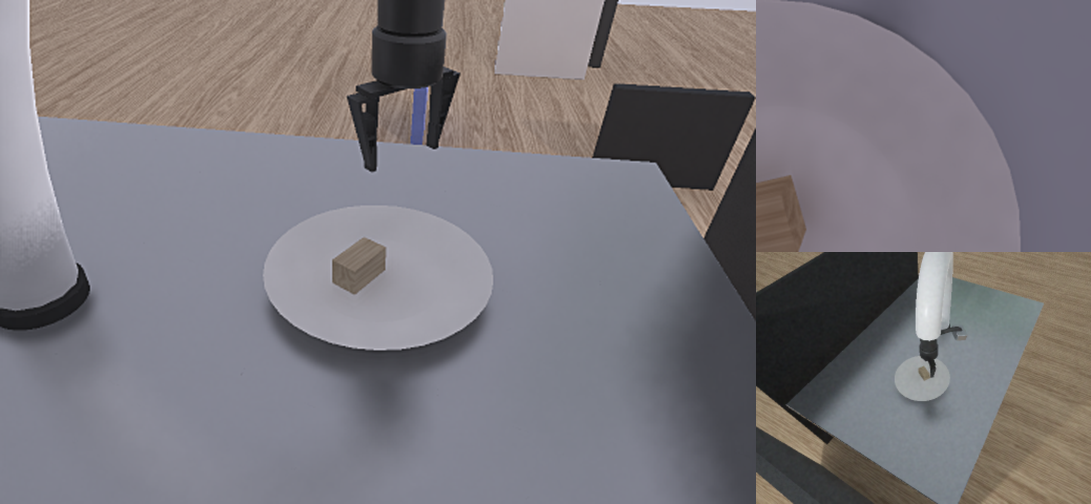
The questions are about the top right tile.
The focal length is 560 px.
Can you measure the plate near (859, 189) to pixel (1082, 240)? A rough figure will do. Approximately 0.12 m
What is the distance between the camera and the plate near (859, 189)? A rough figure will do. Approximately 0.28 m
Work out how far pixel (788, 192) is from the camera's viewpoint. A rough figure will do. Approximately 0.27 m
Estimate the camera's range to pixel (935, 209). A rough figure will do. Approximately 0.28 m
